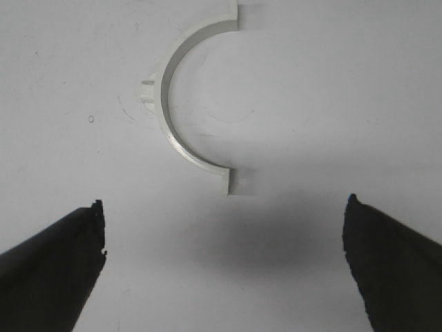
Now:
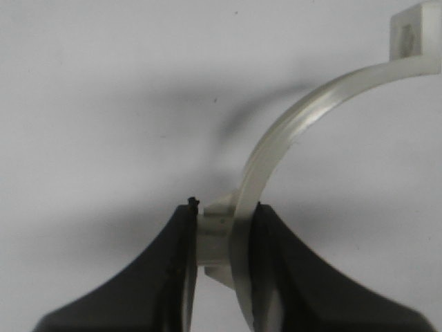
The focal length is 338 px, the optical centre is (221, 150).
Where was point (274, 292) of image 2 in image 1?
on the gripper
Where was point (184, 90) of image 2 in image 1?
out of view
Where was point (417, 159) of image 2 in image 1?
out of view
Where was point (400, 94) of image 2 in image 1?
out of view
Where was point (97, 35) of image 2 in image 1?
out of view
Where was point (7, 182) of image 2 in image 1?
[429, 98]
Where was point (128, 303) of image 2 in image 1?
on the gripper
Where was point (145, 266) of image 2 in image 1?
on the gripper
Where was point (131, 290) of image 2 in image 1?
on the gripper
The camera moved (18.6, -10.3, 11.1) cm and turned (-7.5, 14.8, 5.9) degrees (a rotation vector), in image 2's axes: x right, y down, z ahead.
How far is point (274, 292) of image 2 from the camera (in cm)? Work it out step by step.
Same point in image 1: it moves with the camera, so can't triangulate
Depth by eye: about 8.1 cm
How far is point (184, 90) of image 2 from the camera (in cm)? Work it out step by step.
Same point in image 1: out of view, so can't triangulate
Depth by eye: about 17.9 cm
